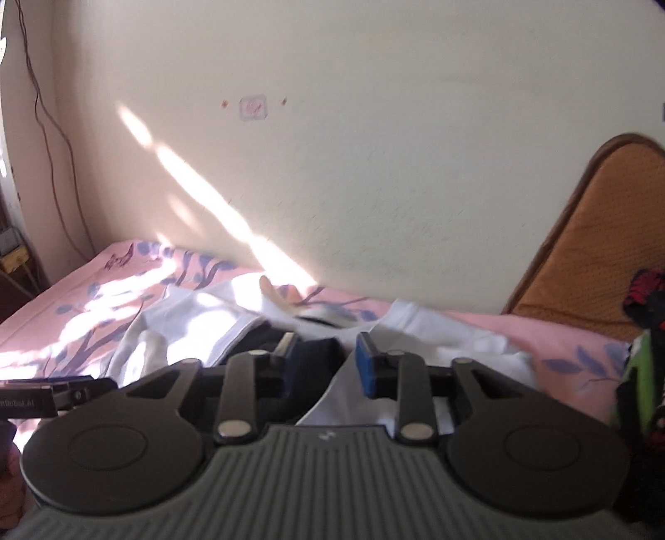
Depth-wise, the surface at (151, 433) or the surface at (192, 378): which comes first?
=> The surface at (151, 433) is nearer.
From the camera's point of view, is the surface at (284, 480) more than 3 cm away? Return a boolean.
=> True
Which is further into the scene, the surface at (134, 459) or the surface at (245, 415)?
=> The more distant is the surface at (245, 415).
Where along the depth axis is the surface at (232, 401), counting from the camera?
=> Depth: 6.7 cm.
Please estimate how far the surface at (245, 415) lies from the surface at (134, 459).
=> It's about 2.7 cm.
